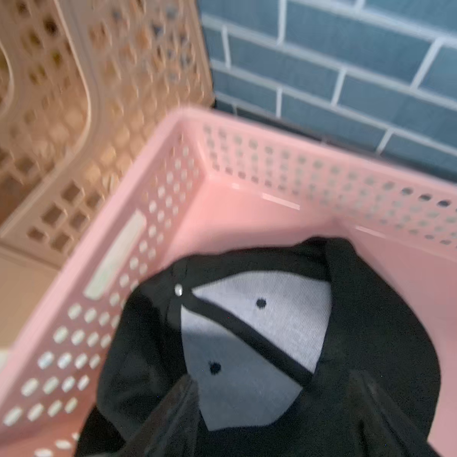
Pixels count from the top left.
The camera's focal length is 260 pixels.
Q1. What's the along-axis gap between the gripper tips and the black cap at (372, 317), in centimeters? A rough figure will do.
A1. 10 centimeters

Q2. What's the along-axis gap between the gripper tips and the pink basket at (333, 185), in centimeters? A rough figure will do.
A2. 18 centimeters

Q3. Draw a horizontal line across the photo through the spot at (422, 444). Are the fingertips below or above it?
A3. above

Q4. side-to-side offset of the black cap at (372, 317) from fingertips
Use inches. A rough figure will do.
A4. 3 inches right

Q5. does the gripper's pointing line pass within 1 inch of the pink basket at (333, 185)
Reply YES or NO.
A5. NO

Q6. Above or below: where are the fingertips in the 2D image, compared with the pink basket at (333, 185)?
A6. below

